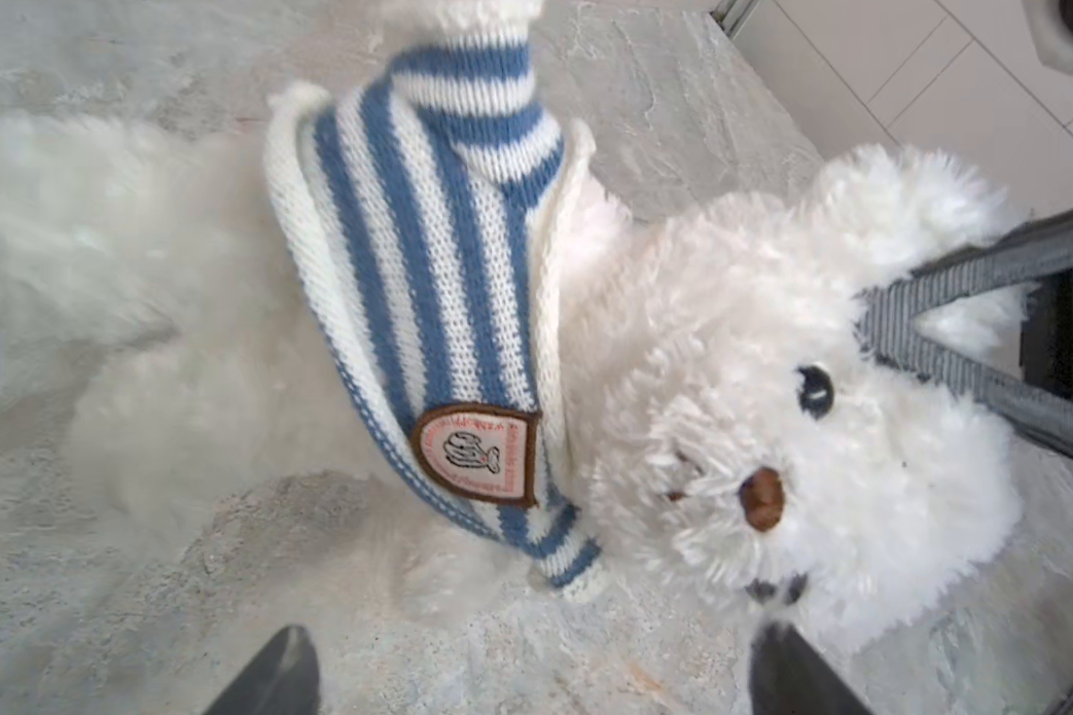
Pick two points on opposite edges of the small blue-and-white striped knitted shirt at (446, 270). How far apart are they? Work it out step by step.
True span ≈ 12.2 cm
Endpoints: (387, 66), (530, 555)
Span in pixels = √((530 − 387)² + (555 − 66)²) = 509 px
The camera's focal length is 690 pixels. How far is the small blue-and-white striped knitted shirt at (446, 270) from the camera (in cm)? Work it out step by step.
Distance from the camera = focal length × true span ÷ span in pixels = 690 × 12.2 ÷ 509 = 16.5 cm
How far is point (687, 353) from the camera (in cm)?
16.4
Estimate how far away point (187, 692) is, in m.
0.284
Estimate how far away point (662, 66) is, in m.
0.760
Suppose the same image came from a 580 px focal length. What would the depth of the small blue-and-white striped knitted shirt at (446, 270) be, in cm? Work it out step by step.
Distance from the camera = focal length × true span ÷ span in pixels = 580 × 12.2 ÷ 509 = 13.9 cm
